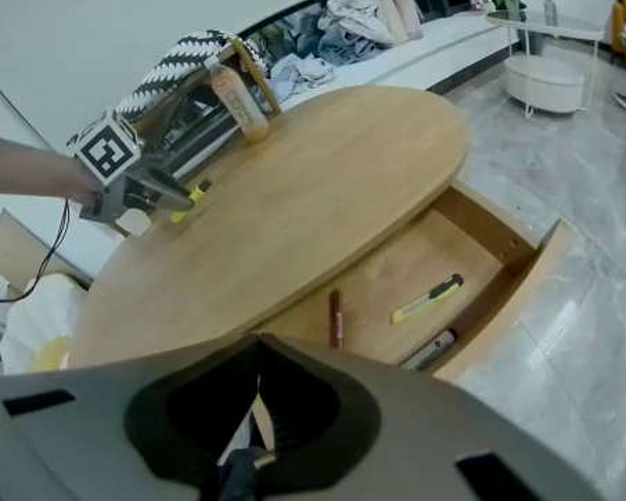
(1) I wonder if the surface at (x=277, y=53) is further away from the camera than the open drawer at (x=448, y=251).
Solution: yes
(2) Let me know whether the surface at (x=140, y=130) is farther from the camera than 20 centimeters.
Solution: yes
